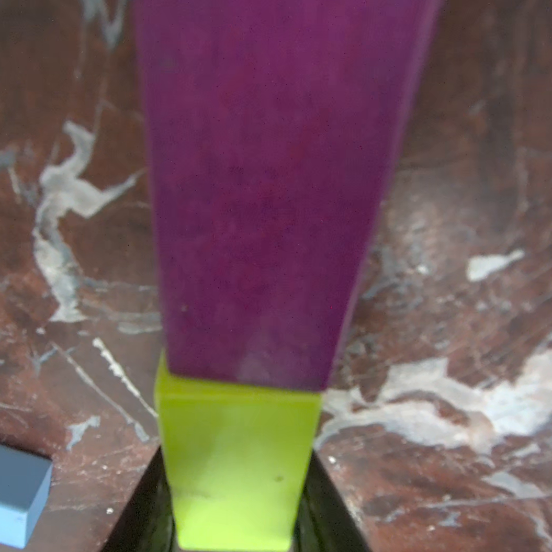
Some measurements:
Query: Sideways adjustment for the lime green block? Use centimeters. Answer in JSON. Positive means right.
Result: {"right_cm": -0.1}
